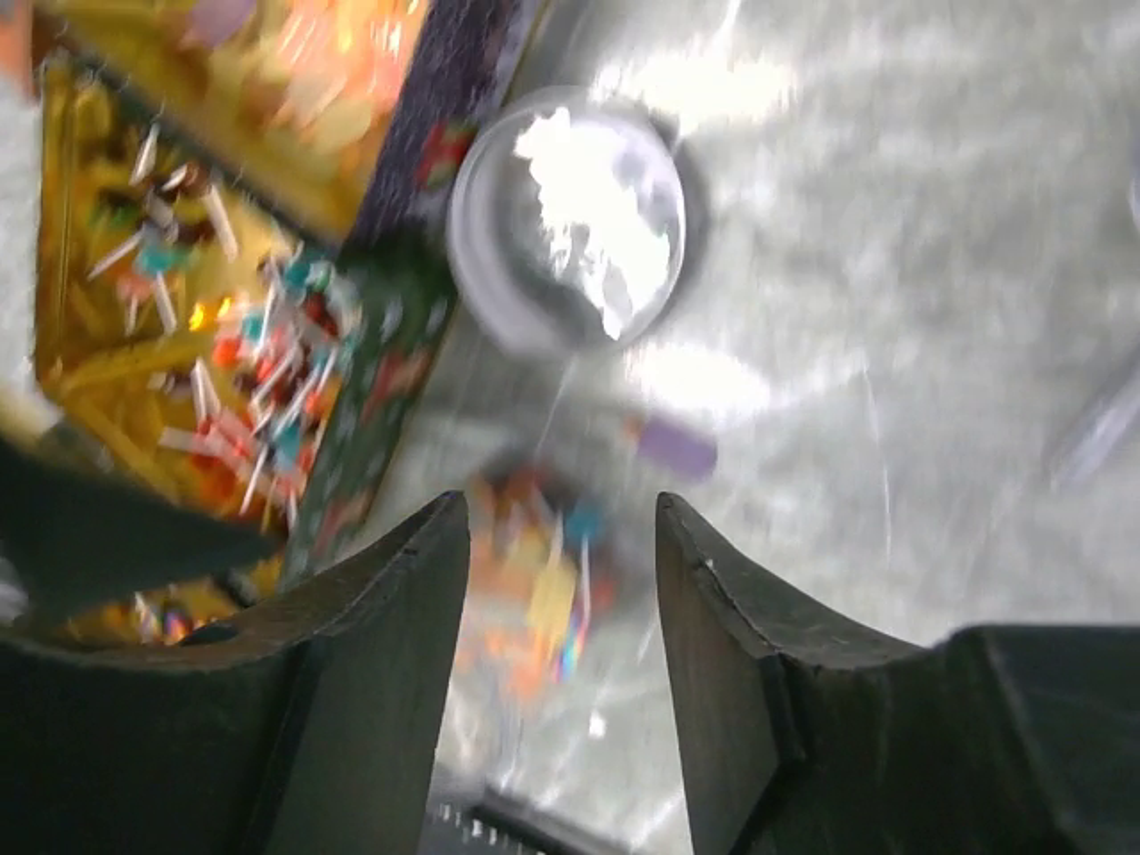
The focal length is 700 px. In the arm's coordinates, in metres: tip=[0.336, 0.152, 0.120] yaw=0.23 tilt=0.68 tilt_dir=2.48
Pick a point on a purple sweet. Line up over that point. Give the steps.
Purple sweet: pixel (207, 31)
Spot straight below the gripper: (715, 377)
Offset right in the image ≈ -0.205 m
Offset up in the image ≈ 0.117 m
Image right, in the arm's axes = (cos(yaw), sin(yaw)) = (cos(0.23), sin(0.23)) = (0.974, 0.228)
Image up, in the arm's axes = (-sin(yaw), cos(yaw)) = (-0.228, 0.974)
Move = offset right × image right + offset up × image up = -0.205 × (0.974, 0.228) + 0.117 × (-0.228, 0.974) = (-0.226, 0.067) m
New position = tip + move = (0.336, 0.152) + (-0.226, 0.067) = (0.110, 0.219) m
Distance to move = √((-0.226)² + 0.067²) = 0.236 m
Lined up before the move (within 0.02 m)? 0.236 ≥ 0.02, so no
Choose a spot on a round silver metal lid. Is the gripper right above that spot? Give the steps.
Round silver metal lid: pixel (567, 200)
Spot straight below the gripper: (715, 377)
Offset right in the image ≈ -0.056 m
Offset up in the image ≈ 0.056 m
Image right, in the arm's axes = (cos(yaw), sin(yaw)) = (cos(0.23), sin(0.23)) = (0.974, 0.228)
Image up, in the arm's axes = (-sin(yaw), cos(yaw)) = (-0.228, 0.974)
Move = offset right × image right + offset up × image up = -0.056 × (0.974, 0.228) + 0.056 × (-0.228, 0.974) = (-0.067, 0.042) m
New position = tip + move = (0.336, 0.152) + (-0.067, 0.042) = (0.269, 0.194) m
Distance to move = √((-0.067)² + 0.042²) = 0.079 m
Lined up (within 0.02 m)? 0.079 ≥ 0.02, so no
